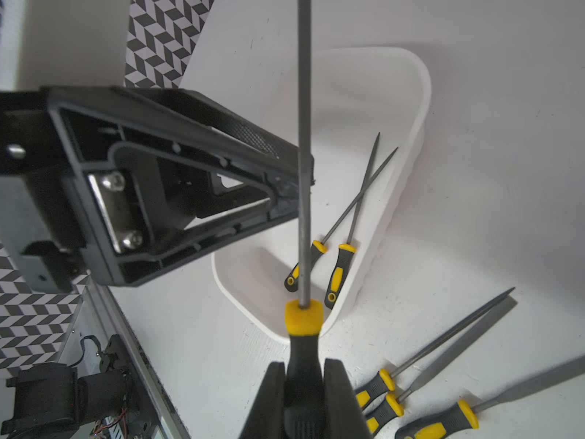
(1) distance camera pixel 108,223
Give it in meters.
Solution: Roughly 0.083 meters from the viewpoint.
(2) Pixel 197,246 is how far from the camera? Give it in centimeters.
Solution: Roughly 10.0 centimeters from the viewpoint.
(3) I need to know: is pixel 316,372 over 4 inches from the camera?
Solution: No.
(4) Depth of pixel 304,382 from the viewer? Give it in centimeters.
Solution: The camera is 7.4 centimeters from pixel 304,382.
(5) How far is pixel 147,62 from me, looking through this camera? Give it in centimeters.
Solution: I'd say 52.1 centimeters.
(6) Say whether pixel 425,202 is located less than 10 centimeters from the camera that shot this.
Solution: No.
